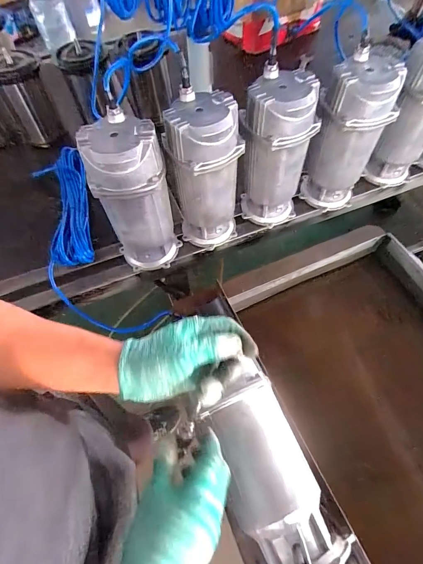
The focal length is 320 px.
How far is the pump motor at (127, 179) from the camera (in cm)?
61.3
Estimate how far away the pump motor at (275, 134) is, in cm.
66.2
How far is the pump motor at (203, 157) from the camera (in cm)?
63.7
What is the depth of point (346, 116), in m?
0.620
